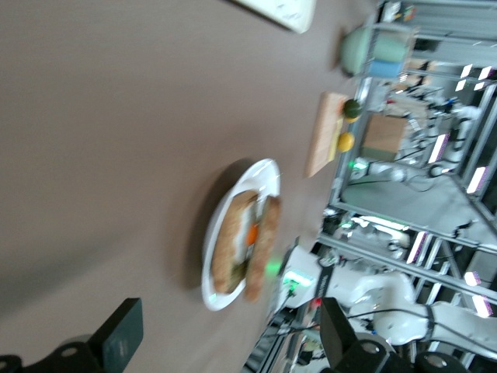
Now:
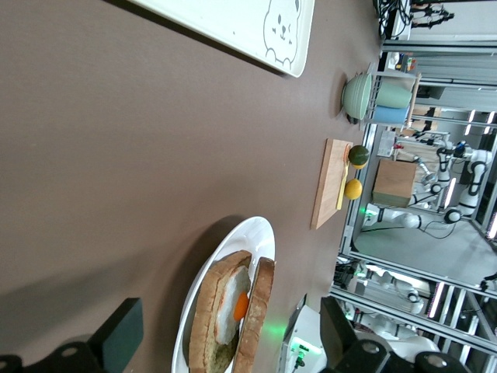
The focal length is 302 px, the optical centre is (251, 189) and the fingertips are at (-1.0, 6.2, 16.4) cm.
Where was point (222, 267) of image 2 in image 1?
[238, 201]
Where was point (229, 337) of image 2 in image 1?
[243, 258]
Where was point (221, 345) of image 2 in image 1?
[237, 263]
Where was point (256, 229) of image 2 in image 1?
[264, 171]
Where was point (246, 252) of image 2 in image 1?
[253, 191]
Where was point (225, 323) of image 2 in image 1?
[240, 246]
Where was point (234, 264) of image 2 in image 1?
[246, 200]
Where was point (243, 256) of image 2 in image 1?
[253, 193]
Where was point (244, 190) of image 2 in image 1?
[253, 137]
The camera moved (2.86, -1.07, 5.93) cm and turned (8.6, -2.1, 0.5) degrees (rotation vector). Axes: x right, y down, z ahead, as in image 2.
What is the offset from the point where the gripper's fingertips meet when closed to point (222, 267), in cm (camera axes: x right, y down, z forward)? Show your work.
In image 1: (238, 201)
Lens distortion: small
With the camera's turn undone = (238, 201) rotated by (-8.6, 2.1, -0.5) degrees = (249, 247)
Parallax in x = 249 - 222 = 27 px
Pixels from centre = 249 - 251 = -2 px
Depth = (focal length * move right - pixels from centre * move ahead) / parallax = (302 * 2.86 - (-2) * 5.93) / 27 = (863.72 - (-11.86)) / 27 = 875.58 / 27 = 32.4 cm
Right of the camera = (x - centre x) * depth / focal length = (222 - 251) * 32.4 / 302 = -3.1 cm
Down from the camera = (y - centre y) * depth / focal length = (267 - 189) * 32.4 / 302 = 8.4 cm
From the fingertips = (right, down, depth) - fingertips = (-3.1, 8.4, 32.4) - (-1.0, 6.2, 16.4) = (-2.1, 2.2, 16.0) cm
Between the fingers? no
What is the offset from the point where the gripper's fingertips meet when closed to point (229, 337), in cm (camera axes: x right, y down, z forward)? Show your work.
In image 1: (243, 258)
Lens distortion: small
With the camera's turn undone = (243, 258) rotated by (-8.6, 2.1, -0.5) degrees = (255, 308)
Parallax in y = 308 - 337 = -29 px
Pixels from centre = 308 - 189 = 119 px
Depth = (focal length * move down - pixels from centre * move ahead) / parallax = (302 * (-1.07) - 119 * 5.93) / (-29) = (-323.14 - 705.67) / (-29) = -1028.81 / (-29) = 35.5 cm
Right of the camera = (x - centre x) * depth / focal length = (229 - 251) * 35.5 / 302 = -2.6 cm
Down from the camera = (y - centre y) * depth / focal length = (337 - 189) * 35.5 / 302 = 17.4 cm
From the fingertips = (right, down, depth) - fingertips = (-2.6, 17.4, 35.5) - (-1.0, 6.2, 16.4) = (-1.6, 11.2, 19.1) cm
Between the fingers? no
